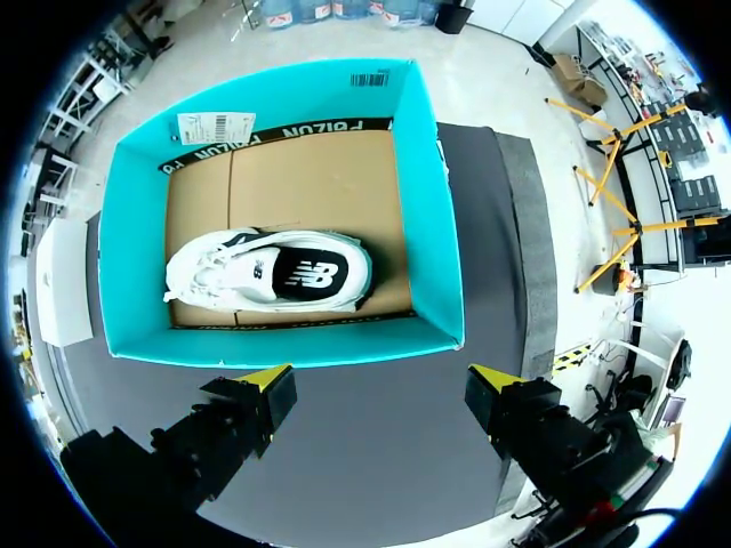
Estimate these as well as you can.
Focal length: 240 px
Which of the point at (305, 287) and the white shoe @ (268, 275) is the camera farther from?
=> point at (305, 287)
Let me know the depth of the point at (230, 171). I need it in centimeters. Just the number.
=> 28.8
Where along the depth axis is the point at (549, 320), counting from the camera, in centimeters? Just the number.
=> 36.4
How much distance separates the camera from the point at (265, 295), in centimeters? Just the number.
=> 21.7
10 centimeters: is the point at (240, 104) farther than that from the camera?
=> yes
